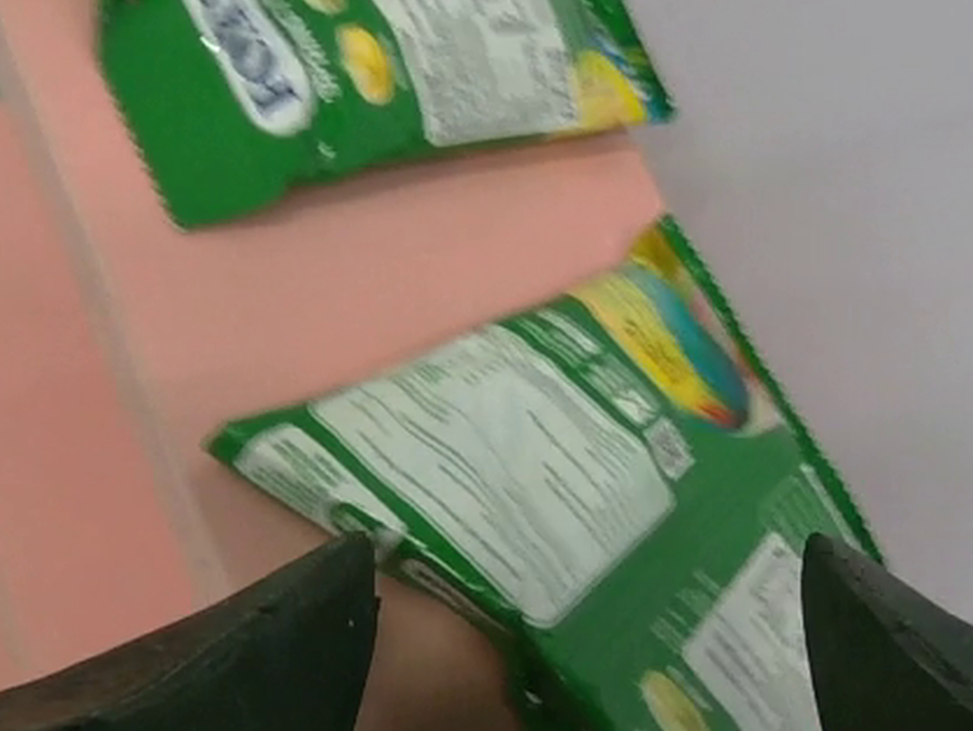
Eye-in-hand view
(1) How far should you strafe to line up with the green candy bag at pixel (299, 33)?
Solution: 6.6cm left.
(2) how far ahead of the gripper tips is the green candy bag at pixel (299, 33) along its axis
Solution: 11.5cm.
